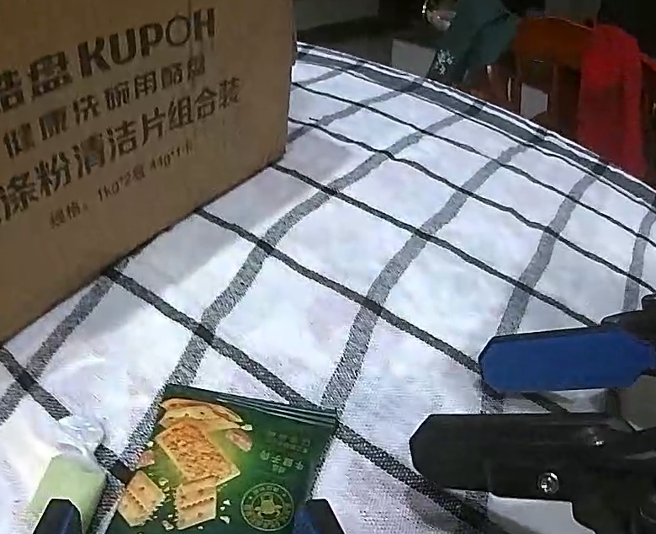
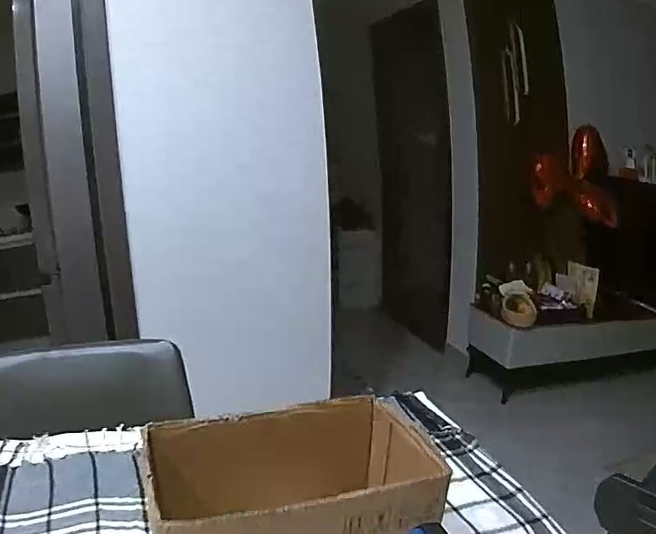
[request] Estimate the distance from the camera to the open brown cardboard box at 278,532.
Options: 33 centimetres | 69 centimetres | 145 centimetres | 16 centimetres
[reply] 33 centimetres
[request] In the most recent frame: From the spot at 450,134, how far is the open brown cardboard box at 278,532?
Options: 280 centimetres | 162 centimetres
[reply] 280 centimetres
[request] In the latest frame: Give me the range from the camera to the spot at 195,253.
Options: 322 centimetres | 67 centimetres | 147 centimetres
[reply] 147 centimetres
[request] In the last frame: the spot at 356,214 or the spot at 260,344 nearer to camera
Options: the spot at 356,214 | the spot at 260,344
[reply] the spot at 260,344
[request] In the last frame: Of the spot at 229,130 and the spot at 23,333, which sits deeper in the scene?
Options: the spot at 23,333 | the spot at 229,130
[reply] the spot at 23,333
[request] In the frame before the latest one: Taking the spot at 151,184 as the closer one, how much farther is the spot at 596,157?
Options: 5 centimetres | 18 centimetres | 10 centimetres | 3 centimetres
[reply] 18 centimetres
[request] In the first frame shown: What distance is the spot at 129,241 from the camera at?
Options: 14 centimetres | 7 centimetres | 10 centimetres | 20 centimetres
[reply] 20 centimetres
